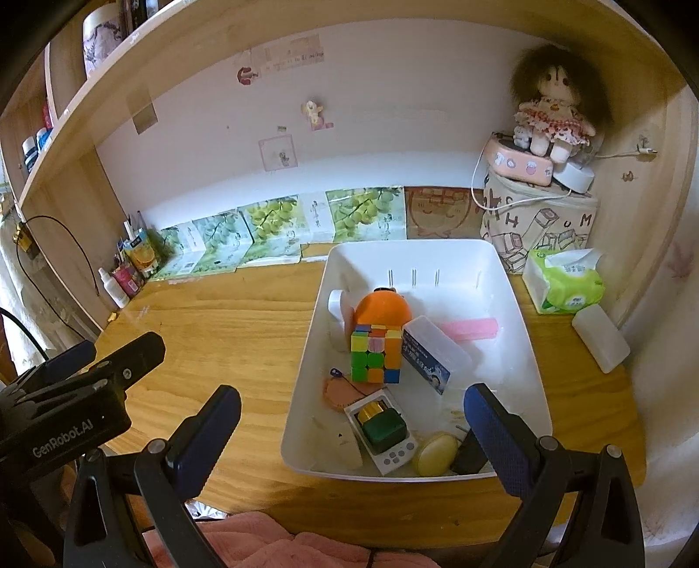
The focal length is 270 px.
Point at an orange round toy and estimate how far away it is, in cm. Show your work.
Position in the image: (384, 306)
Opposite edges: (357, 305), (409, 308)
Apparent span = √((409 - 357)² + (308 - 305)²) = 52 px
True span ≈ 6.9 cm
Depth = focal length · true span / apparent span = 270 · 6.9 / 52 = 35.8 cm
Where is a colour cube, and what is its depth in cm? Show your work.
Position in the image: (375, 346)
Opposite edges: (351, 352), (401, 355)
Apparent span = √((401 - 351)² + (355 - 352)²) = 50 px
True span ≈ 5.4 cm
Depth = focal length · true span / apparent span = 270 · 5.4 / 50 = 29.2 cm
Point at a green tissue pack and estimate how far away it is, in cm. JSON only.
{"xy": [564, 282], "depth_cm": 30.7}
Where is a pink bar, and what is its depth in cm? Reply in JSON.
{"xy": [467, 330], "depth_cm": 34.6}
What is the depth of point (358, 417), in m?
0.26
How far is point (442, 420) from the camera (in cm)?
27.5
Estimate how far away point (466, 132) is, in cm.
37.2
